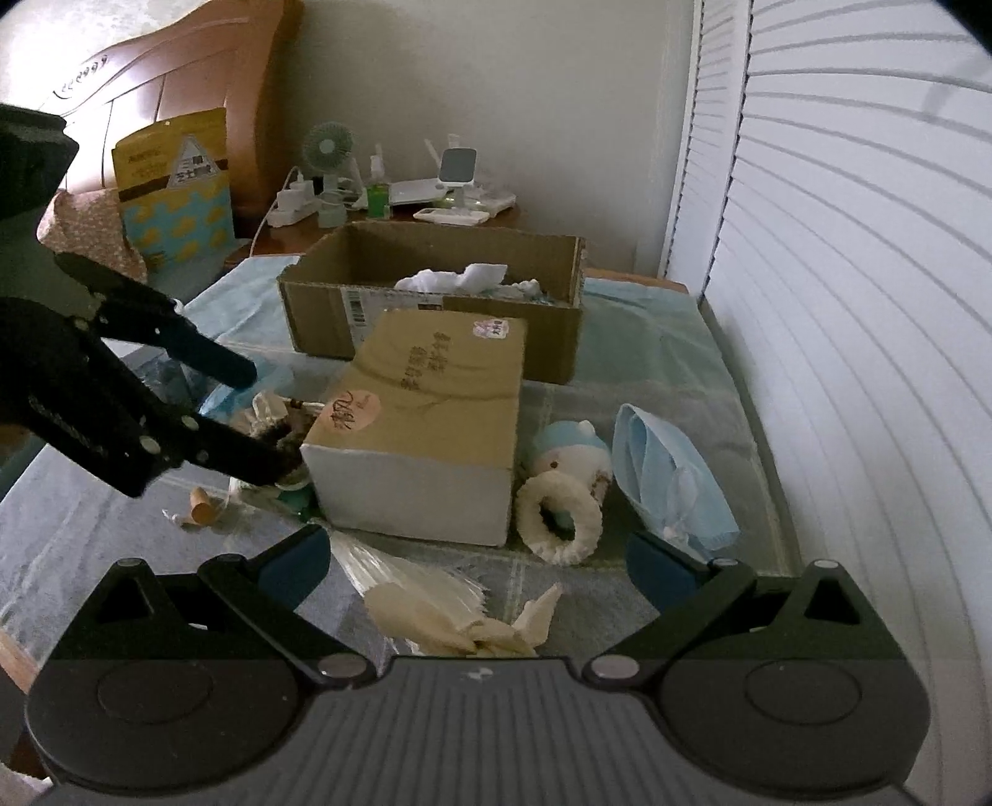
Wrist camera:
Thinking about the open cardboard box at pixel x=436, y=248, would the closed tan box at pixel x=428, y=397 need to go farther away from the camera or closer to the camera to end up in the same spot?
farther

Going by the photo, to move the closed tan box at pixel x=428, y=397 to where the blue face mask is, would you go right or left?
right

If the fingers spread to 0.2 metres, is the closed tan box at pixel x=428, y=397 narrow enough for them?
yes

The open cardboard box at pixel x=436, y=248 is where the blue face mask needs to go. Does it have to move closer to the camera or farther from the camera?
farther

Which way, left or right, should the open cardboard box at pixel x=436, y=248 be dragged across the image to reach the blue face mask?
right

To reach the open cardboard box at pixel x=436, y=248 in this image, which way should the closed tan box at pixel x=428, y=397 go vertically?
up

